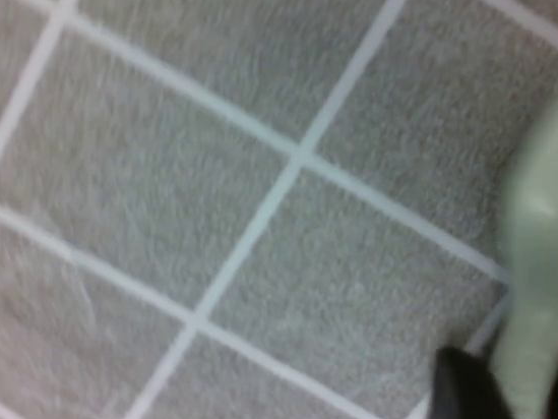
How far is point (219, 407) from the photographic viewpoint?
0.120 meters

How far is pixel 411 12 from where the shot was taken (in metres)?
0.103

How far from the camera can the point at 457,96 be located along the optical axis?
4.18 inches

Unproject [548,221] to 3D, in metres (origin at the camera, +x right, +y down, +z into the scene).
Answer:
(0.045, 0.002, 0.105)

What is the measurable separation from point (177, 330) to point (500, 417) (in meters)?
0.058

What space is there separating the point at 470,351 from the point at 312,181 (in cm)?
4.4

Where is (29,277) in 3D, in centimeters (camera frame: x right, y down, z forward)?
(-4.6, 1.3, 11.4)

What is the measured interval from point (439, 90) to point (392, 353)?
49 mm

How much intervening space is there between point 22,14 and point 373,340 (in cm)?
8.4

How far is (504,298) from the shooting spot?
0.111m

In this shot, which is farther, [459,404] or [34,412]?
[34,412]

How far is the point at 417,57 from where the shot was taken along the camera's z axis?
0.344 ft

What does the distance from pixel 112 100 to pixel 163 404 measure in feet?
0.193

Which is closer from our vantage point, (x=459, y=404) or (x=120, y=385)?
(x=459, y=404)

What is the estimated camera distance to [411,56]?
0.344 ft

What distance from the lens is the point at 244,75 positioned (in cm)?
10.6

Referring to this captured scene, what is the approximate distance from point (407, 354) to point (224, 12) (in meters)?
0.070

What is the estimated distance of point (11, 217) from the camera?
0.111 meters

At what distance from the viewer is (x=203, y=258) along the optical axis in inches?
4.45

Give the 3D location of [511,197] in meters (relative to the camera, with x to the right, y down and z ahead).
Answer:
(0.039, -0.002, 0.106)
